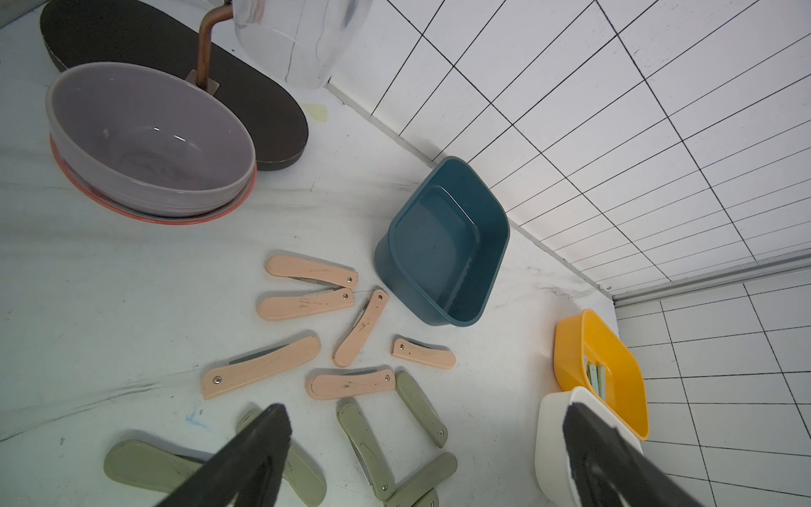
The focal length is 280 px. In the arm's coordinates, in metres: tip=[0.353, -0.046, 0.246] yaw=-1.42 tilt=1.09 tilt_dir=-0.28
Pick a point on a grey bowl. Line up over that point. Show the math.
Grey bowl: at (144, 144)
Going straight down, the gripper lands at: (262, 411)
Offset right in the image ≈ -0.139 m
Offset up in the image ≈ 0.184 m
Image right, in the arm's axes = (cos(yaw), sin(yaw)) = (cos(-1.42), sin(-1.42)) = (0.150, -0.989)
Image up, in the arm's axes = (-sin(yaw), cos(yaw)) = (0.989, 0.150)
Move = offset right · image right + offset up · image up = -0.139 · (0.150, -0.989) + 0.184 · (0.989, 0.150) = (0.161, 0.165) m
Goal = tip + move = (0.353, -0.046) + (0.161, 0.165) = (0.514, 0.119) m
Distance to move = √(0.161² + 0.165²) = 0.231 m
Lined up before the move (within 0.02 m)? 0.231 ≥ 0.02, so no
